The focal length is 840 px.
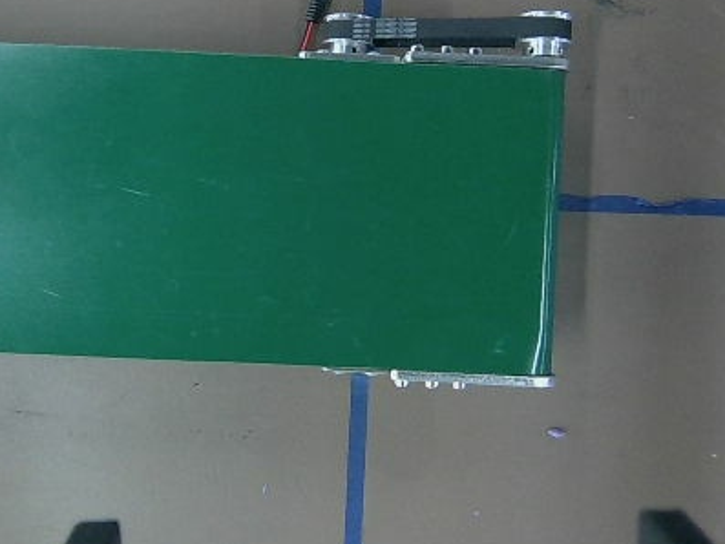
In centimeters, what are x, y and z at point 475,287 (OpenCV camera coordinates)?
(5.5, 0.7, 41.4)

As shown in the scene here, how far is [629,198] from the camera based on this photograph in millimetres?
487

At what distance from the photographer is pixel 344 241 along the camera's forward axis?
408mm

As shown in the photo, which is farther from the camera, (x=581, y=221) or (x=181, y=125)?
(x=581, y=221)

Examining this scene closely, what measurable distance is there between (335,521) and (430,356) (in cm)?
13.4

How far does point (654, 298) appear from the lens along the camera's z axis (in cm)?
49.2

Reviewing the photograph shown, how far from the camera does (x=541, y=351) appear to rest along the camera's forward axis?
418 mm

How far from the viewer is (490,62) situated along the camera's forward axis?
41.0 centimetres

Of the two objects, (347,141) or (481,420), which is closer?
(347,141)

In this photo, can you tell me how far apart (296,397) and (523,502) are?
14.3 centimetres

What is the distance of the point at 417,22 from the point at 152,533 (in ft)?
1.035

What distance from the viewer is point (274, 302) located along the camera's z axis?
0.406 meters

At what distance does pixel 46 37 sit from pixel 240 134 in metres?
0.144

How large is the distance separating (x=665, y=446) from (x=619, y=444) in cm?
2.6

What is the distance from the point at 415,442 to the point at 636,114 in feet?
0.736

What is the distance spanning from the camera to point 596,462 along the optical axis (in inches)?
19.58

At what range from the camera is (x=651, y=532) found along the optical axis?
14.5 centimetres

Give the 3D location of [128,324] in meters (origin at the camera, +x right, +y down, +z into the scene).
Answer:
(-0.112, 0.025, 0.401)

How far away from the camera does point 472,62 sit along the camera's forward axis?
0.409 m

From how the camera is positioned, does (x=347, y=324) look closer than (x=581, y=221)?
Yes

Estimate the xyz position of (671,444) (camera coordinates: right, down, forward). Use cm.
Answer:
(17.6, 9.8, 50.0)
